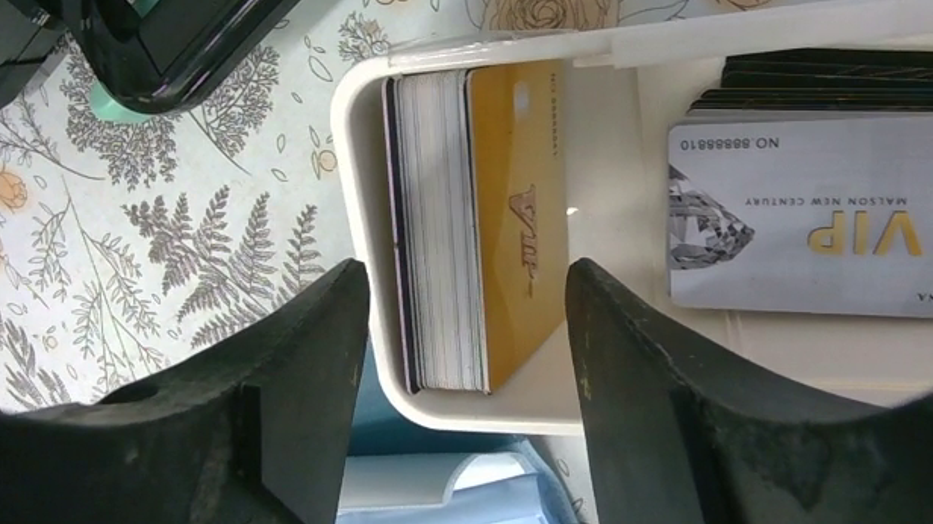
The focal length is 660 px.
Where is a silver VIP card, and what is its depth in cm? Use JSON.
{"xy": [853, 215], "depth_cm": 17.1}
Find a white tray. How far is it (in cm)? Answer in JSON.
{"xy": [876, 359], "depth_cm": 15.4}
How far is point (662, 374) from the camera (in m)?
0.080
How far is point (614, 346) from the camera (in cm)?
10.0
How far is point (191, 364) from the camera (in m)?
0.087
